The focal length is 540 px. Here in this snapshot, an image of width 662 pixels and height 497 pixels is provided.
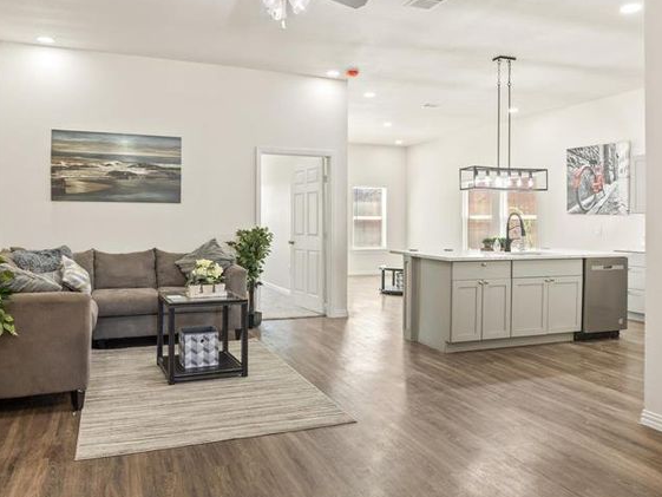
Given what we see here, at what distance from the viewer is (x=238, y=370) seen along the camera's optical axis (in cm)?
419

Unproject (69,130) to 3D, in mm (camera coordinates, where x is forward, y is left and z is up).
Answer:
(5554, 2814, 1268)

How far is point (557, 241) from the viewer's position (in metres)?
8.51

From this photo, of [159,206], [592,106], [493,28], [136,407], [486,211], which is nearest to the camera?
[136,407]

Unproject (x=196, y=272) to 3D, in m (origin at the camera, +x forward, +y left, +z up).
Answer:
(4.16, 1.06, -0.18)

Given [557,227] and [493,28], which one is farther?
[557,227]

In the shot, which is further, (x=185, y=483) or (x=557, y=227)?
(x=557, y=227)

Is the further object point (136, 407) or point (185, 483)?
point (136, 407)

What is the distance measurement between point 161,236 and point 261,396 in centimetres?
288

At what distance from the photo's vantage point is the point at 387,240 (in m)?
12.1

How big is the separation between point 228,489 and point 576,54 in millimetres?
5499

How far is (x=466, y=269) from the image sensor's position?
502 cm

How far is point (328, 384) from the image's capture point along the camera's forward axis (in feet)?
13.3

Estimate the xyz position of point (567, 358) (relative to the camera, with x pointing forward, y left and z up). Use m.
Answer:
(5.03, -2.12, -0.98)

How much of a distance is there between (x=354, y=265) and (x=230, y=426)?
880 centimetres

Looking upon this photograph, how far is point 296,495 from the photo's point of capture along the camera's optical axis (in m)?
2.42

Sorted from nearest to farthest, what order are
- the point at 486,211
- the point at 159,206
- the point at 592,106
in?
the point at 159,206
the point at 592,106
the point at 486,211

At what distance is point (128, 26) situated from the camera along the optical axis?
4849 millimetres

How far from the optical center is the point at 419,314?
5492mm

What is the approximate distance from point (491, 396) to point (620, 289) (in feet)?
9.45

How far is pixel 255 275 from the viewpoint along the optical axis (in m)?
6.00

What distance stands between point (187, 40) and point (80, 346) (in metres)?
3.32

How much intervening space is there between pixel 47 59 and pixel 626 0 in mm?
5484
